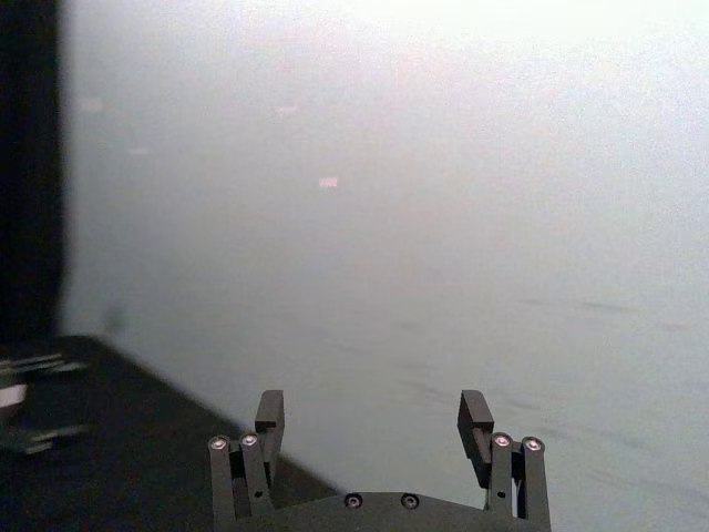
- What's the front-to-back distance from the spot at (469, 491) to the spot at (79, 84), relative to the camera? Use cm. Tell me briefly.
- About 43.5 centimetres further away.
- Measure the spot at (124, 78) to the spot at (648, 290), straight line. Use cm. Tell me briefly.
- Estimated: 84.8 centimetres.
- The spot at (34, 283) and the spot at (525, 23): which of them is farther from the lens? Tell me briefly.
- The spot at (34, 283) sits farther back.
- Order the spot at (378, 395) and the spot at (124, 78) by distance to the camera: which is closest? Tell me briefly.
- I'd say the spot at (378, 395).
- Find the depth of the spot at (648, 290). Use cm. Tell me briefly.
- It's about 34.1 centimetres away.
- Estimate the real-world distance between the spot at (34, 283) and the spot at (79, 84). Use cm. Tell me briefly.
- Looks like 41.8 centimetres.
